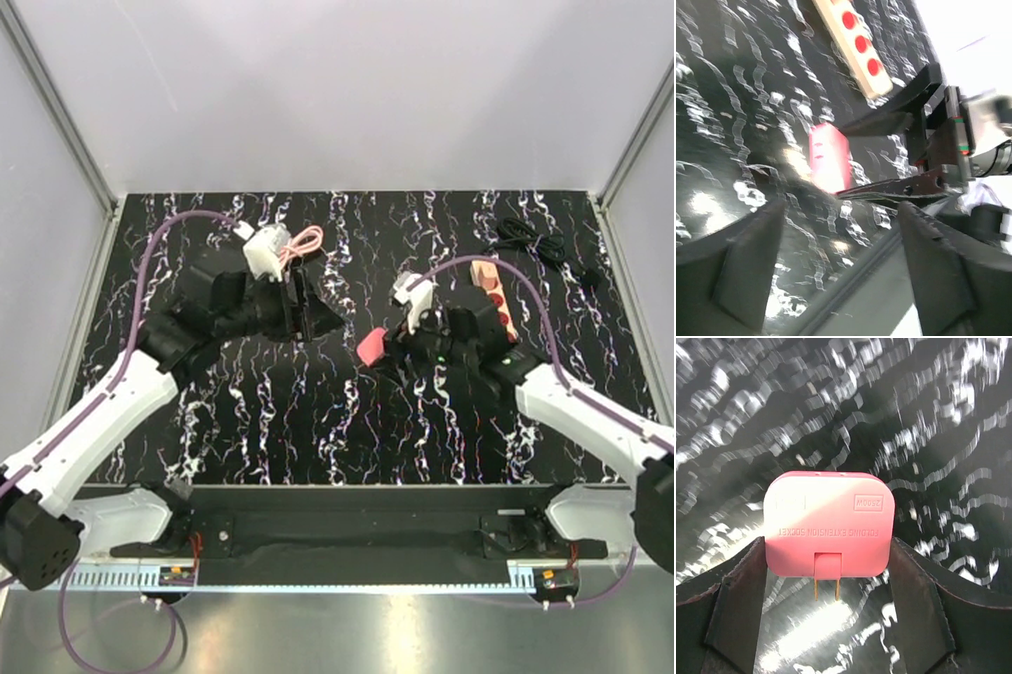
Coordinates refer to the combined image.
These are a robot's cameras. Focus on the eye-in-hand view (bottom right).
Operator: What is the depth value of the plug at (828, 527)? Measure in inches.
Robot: Somewhere near 5.3 in.
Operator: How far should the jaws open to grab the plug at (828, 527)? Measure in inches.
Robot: Maybe 2.5 in.
